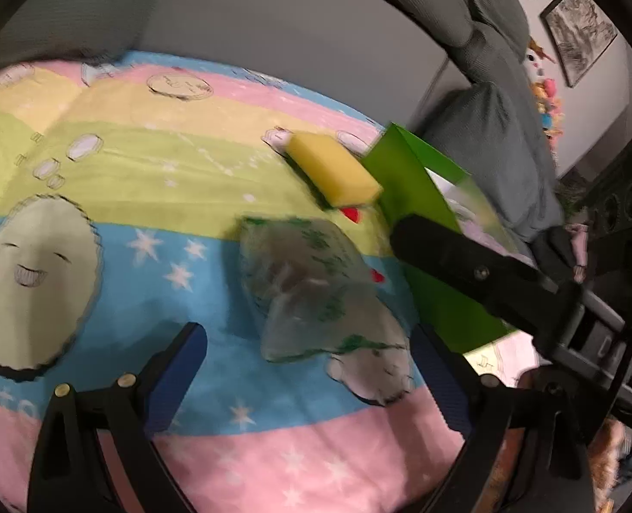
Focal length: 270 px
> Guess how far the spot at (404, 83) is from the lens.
The spot at (404, 83) sits about 55.1 cm away.
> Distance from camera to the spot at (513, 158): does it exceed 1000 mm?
No
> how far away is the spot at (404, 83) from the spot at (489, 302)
It's about 69.2 cm.
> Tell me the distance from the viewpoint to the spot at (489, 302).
About 6.7 cm.
